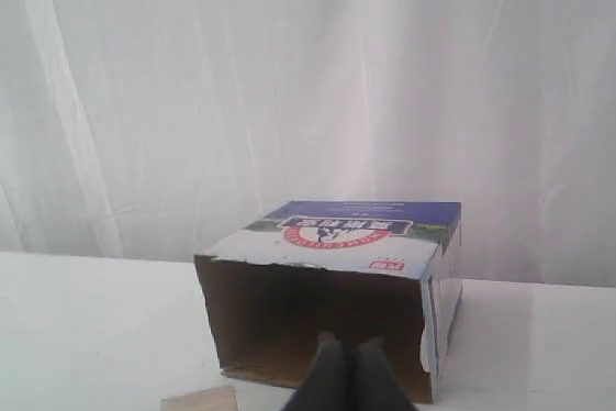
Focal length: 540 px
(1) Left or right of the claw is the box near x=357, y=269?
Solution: Right
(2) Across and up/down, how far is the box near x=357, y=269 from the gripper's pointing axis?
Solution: 1 centimetre to the right and 13 centimetres down
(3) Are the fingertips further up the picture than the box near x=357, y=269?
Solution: No
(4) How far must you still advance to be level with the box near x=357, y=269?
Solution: 35 centimetres
